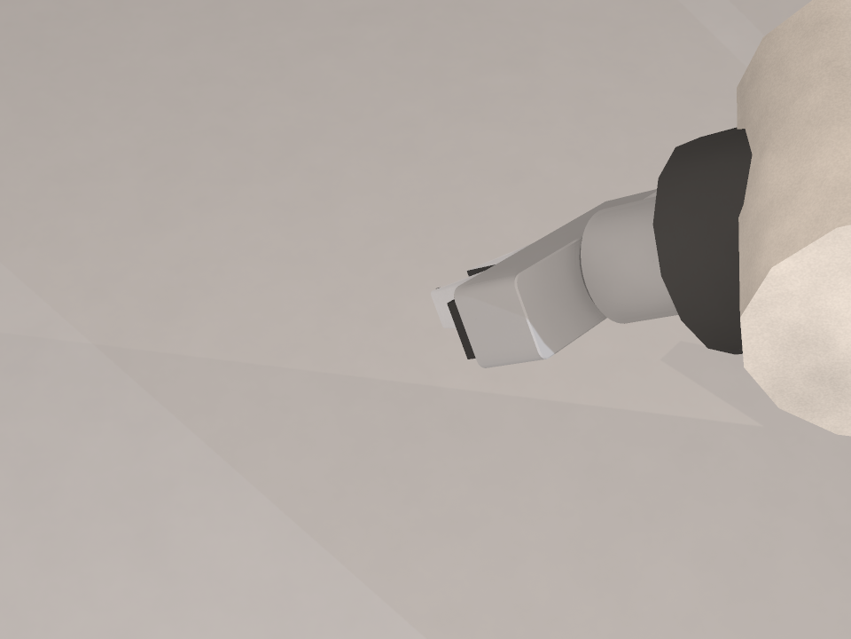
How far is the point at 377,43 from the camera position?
2022 mm

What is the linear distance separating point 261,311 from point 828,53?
1269 millimetres

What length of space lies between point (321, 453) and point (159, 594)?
0.24m

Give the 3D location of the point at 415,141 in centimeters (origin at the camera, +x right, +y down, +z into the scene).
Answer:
(-1.4, -24.6, 187.0)

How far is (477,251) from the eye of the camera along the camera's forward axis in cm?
172.6

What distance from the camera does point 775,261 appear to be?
398 mm

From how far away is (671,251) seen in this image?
0.46 metres

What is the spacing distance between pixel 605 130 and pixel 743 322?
149.8 cm

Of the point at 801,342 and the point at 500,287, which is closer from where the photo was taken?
the point at 801,342

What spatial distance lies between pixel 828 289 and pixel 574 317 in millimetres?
126

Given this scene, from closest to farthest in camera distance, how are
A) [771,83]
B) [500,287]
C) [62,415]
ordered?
[771,83]
[500,287]
[62,415]

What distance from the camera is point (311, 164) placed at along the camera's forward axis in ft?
6.04

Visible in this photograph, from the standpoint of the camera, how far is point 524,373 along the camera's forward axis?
62.59 inches

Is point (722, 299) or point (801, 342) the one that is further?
point (722, 299)

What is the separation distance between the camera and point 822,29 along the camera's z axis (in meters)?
0.45

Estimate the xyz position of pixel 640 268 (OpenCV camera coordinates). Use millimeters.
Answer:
(79, -19, 494)

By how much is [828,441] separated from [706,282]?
1.13m

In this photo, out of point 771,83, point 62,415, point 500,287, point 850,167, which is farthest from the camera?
point 62,415

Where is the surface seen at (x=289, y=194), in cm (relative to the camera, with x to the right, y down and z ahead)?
(-18.2, -16.6, 179.9)

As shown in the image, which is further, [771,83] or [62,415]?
[62,415]

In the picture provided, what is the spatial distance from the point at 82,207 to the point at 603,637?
2.939 ft

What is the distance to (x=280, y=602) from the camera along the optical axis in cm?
138.7

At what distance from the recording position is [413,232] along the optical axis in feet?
5.74
